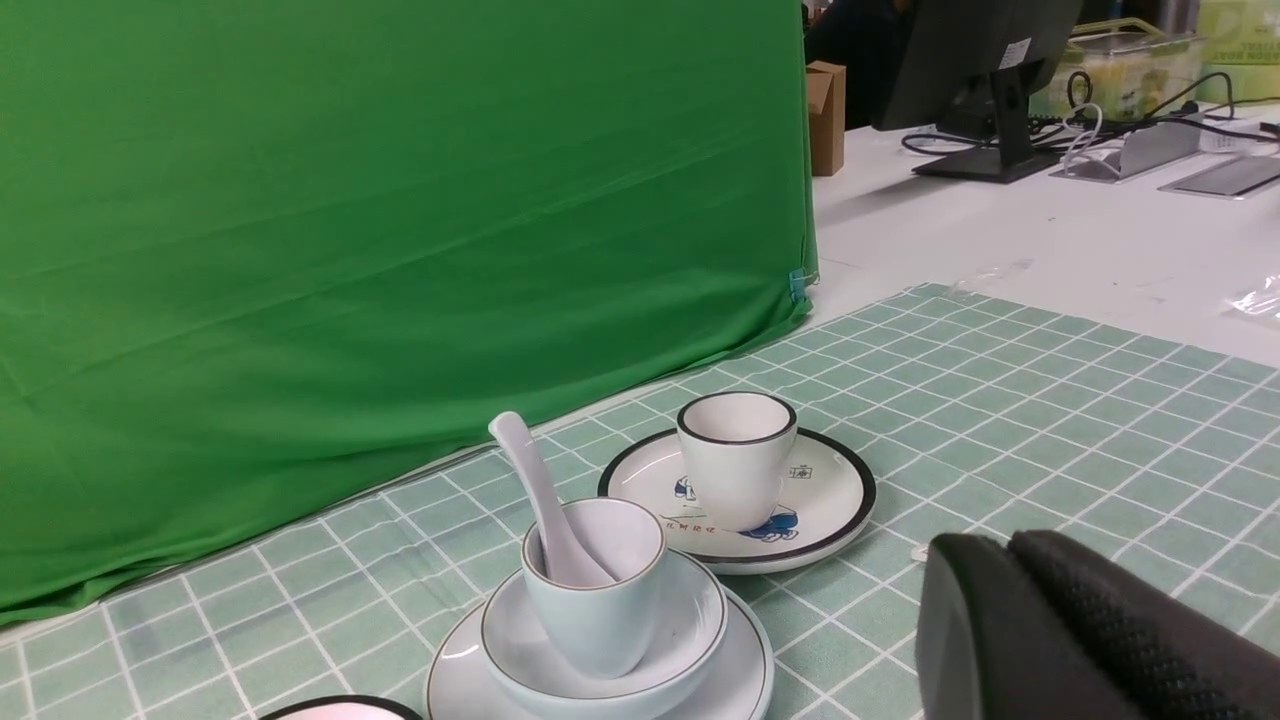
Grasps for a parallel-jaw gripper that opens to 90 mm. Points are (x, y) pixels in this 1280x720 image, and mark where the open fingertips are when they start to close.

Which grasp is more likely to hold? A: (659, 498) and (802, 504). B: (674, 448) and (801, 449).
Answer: B

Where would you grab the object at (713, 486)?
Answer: [[669, 457], [806, 456]]

